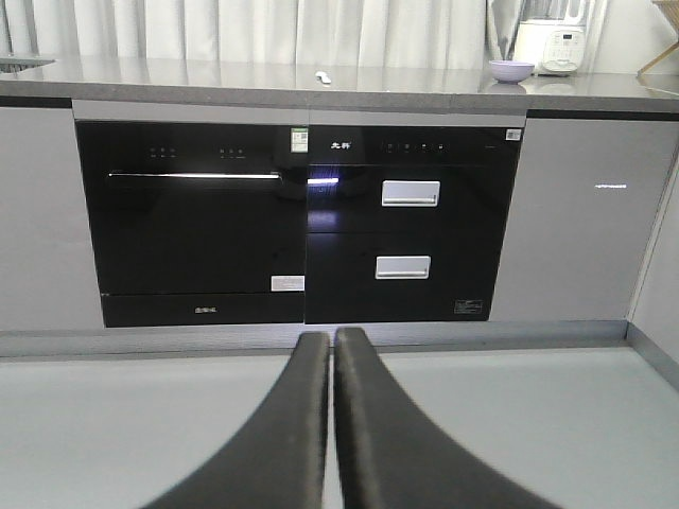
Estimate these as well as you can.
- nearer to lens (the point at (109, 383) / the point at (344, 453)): the point at (344, 453)
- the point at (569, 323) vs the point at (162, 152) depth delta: 1.3ft
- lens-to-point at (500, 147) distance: 4.7ft
